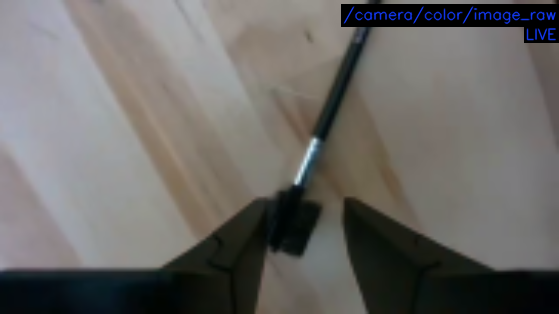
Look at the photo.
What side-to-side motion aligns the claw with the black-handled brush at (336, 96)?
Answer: 1.3 cm to the right
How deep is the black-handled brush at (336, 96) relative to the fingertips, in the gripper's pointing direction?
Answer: 2.4 cm
